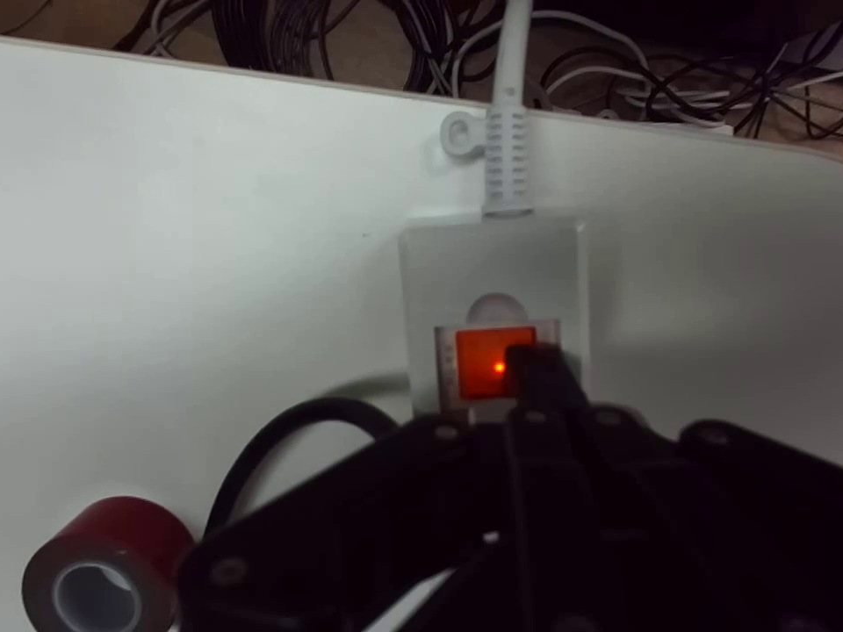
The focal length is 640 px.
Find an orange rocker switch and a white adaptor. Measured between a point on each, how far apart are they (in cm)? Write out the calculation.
Orange rocker switch: at (481, 343), depth: about 18.6 cm
White adaptor: at (493, 273), depth: about 18.4 cm
Offset in the image plane: about 2.0 cm
Depth offset = 18.6 - 18.4 = 0.2 cm
Straight-line distance = sqrt(offset in the image plane^2 + depth offset^2) = sqrt(2.0^2 + 0.2^2) = 2.0 cm
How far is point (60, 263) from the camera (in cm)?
21.2
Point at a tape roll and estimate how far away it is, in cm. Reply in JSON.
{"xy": [98, 576], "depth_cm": 21.2}
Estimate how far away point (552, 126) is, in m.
0.191
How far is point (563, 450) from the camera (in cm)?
11.4
